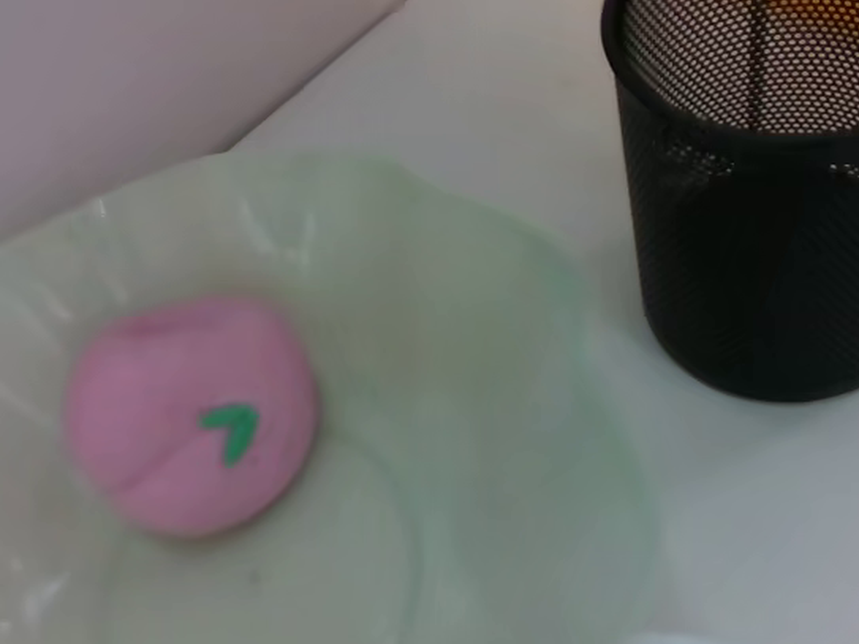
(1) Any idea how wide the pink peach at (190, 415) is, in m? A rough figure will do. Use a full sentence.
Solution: From the image, the width of the pink peach at (190, 415) is estimated at 0.06 meters.
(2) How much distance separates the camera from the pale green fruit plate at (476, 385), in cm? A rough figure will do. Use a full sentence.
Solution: The pale green fruit plate at (476, 385) is at a depth of 28 centimeters.
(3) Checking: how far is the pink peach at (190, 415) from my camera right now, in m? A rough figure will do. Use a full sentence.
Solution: The pink peach at (190, 415) has a depth from the camera of 0.25 meters.
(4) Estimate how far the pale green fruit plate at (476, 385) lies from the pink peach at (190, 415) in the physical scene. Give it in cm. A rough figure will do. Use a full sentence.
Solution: Between the pink peach at (190, 415) and the pale green fruit plate at (476, 385), the distance is 8 centimeters.
